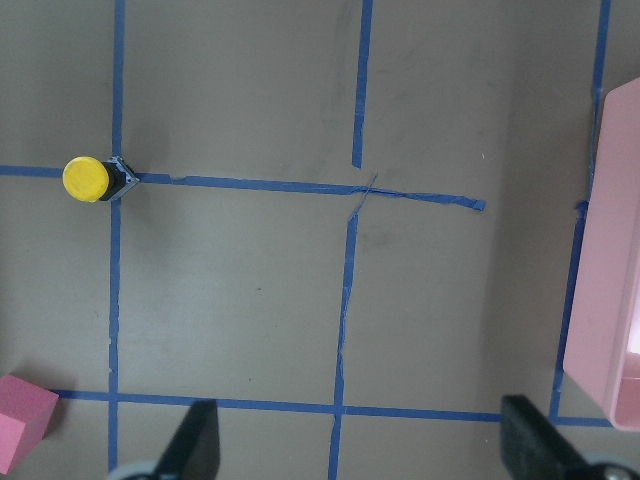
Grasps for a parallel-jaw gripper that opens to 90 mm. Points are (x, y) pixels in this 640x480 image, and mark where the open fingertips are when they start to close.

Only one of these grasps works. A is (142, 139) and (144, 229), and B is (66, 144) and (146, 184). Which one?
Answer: B

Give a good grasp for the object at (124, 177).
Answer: [[98, 146], [100, 211]]

